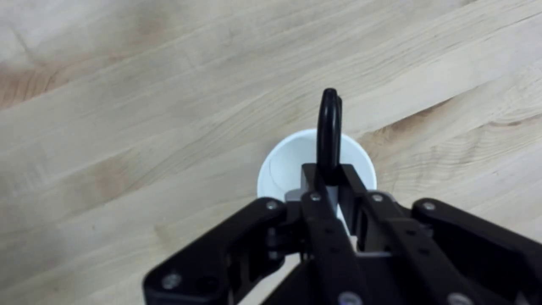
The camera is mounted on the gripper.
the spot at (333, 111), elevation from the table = 16.9 centimetres.
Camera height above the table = 32.7 centimetres.
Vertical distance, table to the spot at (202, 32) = 0.0 centimetres.
